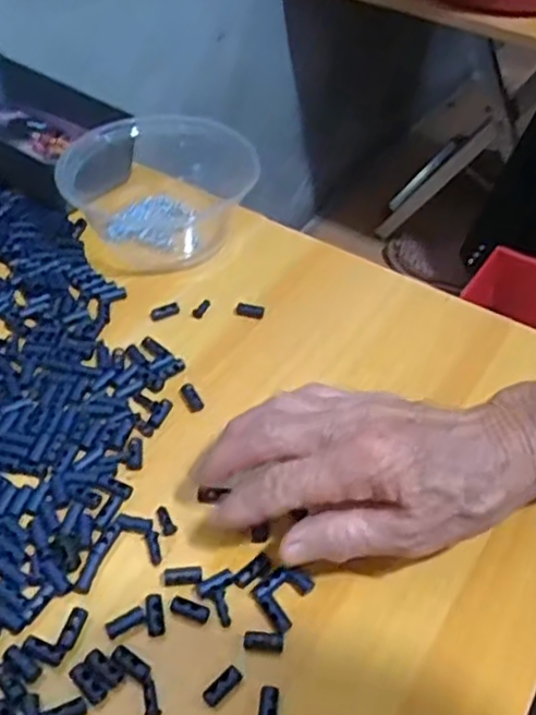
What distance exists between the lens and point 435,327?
1.590 feet

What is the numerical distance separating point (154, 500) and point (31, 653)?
3.68 inches

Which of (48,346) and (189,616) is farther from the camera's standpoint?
(48,346)

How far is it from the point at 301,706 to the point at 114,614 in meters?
0.096

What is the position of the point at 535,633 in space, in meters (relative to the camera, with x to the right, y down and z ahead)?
(0.127, 0.131, 0.341)

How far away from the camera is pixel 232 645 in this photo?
1.106 feet

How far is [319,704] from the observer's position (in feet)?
1.053

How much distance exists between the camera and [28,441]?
1.342ft

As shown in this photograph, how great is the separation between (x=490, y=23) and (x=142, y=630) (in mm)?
770

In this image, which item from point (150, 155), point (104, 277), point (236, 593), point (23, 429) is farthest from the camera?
point (150, 155)

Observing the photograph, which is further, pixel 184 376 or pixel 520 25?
pixel 520 25

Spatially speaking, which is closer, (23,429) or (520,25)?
(23,429)

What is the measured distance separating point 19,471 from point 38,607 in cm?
8.0

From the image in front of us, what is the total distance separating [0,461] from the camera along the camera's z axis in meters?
0.398

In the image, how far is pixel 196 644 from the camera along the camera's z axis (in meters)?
0.339

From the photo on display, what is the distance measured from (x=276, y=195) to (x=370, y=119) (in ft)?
0.797

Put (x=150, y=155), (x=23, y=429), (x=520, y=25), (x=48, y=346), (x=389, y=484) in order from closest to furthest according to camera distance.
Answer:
(x=389, y=484) < (x=23, y=429) < (x=48, y=346) < (x=150, y=155) < (x=520, y=25)

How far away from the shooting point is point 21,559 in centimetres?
36.3

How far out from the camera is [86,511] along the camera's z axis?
38.1 centimetres

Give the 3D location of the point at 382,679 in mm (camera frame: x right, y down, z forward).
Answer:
(52, 145, 328)

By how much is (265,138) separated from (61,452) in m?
0.971

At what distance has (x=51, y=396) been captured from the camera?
43.2 cm

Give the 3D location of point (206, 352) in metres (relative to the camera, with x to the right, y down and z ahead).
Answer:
(-0.039, -0.003, 0.464)
